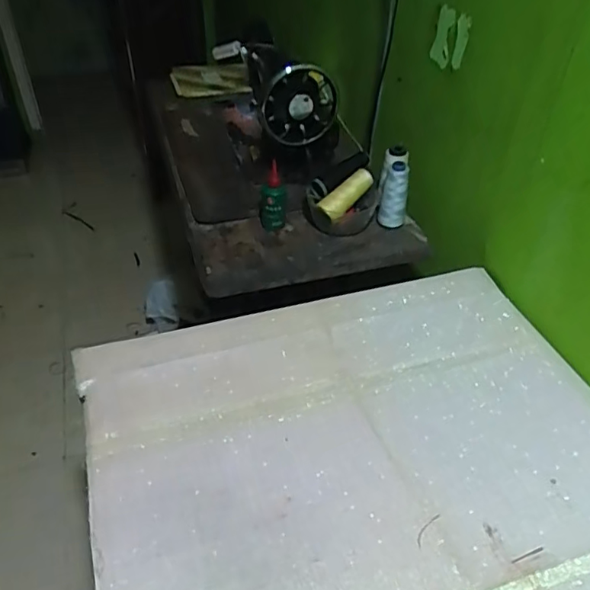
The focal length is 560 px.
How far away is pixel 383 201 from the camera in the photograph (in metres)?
0.903

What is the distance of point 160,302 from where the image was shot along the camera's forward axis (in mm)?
1714

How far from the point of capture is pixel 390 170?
0.872 metres

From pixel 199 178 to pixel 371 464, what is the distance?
1.843 ft

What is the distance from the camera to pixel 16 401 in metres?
1.556

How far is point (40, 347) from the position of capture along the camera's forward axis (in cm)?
173.0

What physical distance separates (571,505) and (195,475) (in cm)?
39.6

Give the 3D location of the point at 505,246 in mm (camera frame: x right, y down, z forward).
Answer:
(302, -70, 798)

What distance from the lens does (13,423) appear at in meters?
1.510

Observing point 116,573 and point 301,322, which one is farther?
point 301,322

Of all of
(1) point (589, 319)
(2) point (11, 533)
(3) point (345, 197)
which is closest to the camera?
(1) point (589, 319)

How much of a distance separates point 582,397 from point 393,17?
636mm

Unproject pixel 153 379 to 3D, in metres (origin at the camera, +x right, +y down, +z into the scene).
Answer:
(-0.176, 0.106, 0.691)

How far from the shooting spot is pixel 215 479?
59.7 centimetres

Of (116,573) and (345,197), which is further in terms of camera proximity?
(345,197)

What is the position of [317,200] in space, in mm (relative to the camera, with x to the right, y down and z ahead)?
(37, -154, 906)

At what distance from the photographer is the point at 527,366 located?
71.0cm

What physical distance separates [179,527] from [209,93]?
0.978 m

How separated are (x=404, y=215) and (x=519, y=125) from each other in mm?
268

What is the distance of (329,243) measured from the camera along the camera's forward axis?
90.9 cm

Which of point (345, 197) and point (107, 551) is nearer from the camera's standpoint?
point (107, 551)

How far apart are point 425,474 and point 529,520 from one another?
10.9 centimetres

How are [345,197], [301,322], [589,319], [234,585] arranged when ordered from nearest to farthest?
[234,585] → [589,319] → [301,322] → [345,197]
